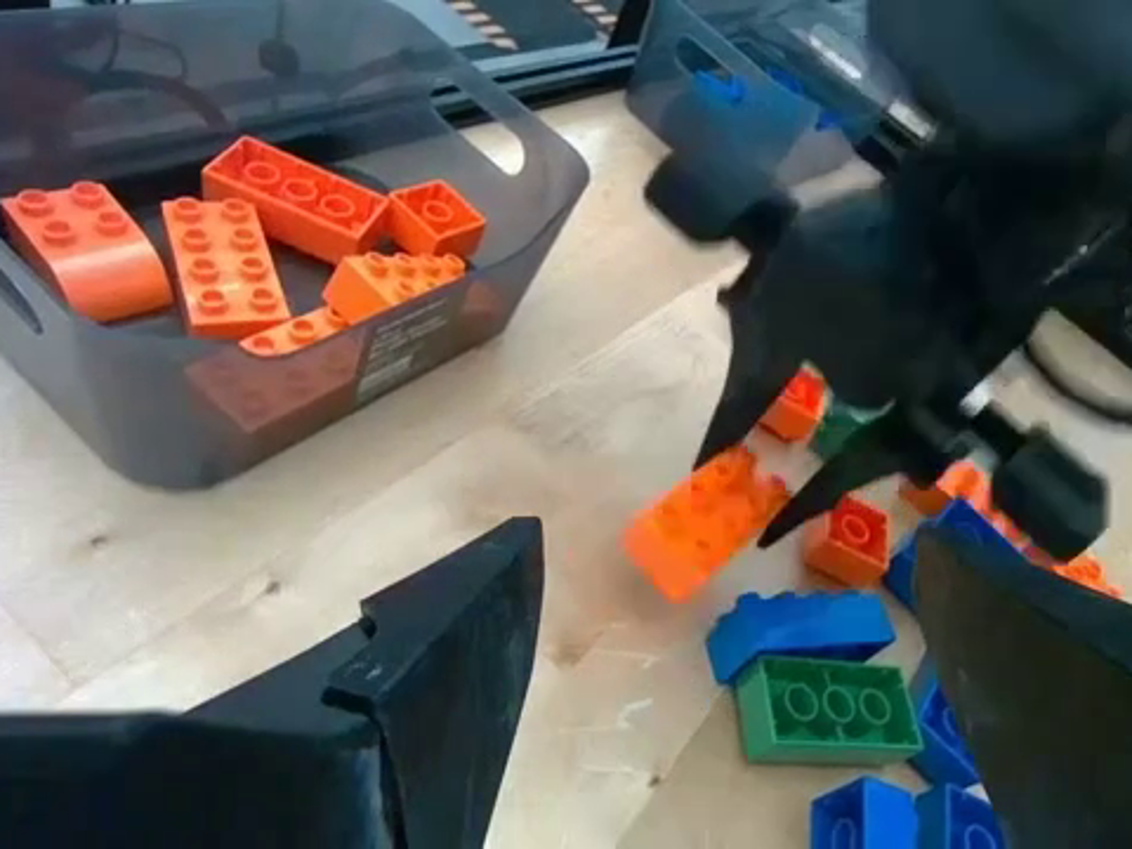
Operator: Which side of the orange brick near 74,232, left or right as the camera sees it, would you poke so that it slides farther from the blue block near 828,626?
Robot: Right
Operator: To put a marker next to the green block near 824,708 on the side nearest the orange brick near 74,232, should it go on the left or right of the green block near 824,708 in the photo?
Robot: Left
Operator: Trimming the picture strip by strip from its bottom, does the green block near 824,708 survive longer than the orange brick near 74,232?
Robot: No
